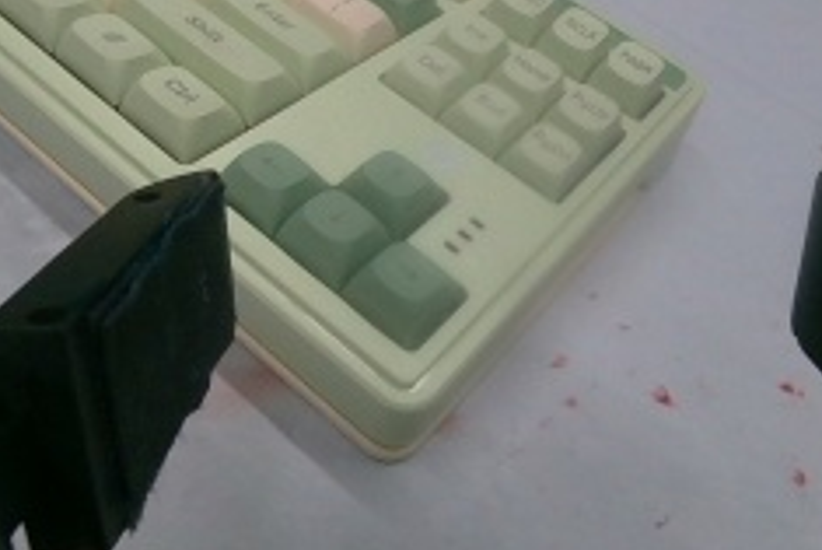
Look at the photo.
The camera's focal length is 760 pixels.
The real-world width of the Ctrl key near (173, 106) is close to 2.2 cm.
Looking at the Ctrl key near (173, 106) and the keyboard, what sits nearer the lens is the Ctrl key.
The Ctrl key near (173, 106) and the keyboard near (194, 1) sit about 4.0 cm from each other.
